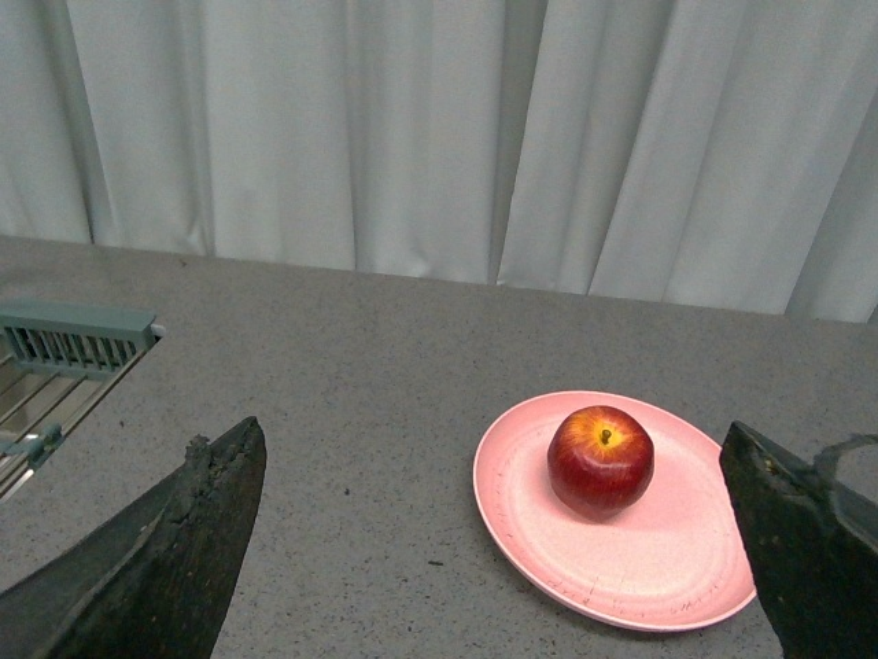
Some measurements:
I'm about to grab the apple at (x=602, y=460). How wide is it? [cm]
7.4 centimetres.

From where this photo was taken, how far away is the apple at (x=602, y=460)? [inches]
15.5 inches.

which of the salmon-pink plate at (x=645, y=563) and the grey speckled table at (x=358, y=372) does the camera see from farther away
The grey speckled table.

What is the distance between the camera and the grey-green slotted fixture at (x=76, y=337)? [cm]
64.5 centimetres.

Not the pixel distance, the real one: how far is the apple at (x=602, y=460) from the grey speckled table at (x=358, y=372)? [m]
0.280 metres.

